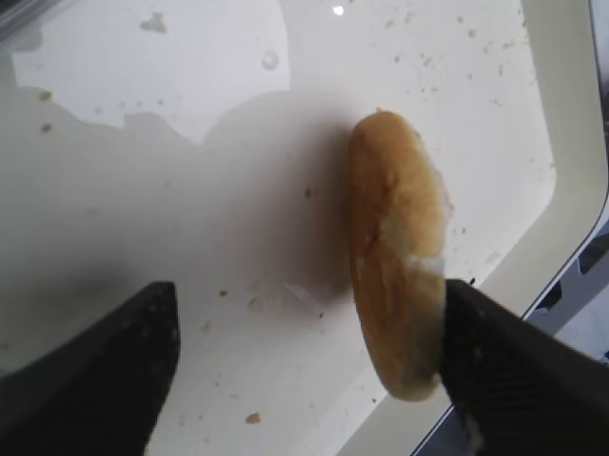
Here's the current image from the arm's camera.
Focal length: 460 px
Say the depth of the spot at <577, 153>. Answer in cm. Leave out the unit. 24.4
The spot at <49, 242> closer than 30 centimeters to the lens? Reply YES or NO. YES
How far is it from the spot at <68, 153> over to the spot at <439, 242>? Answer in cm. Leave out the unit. 9.7
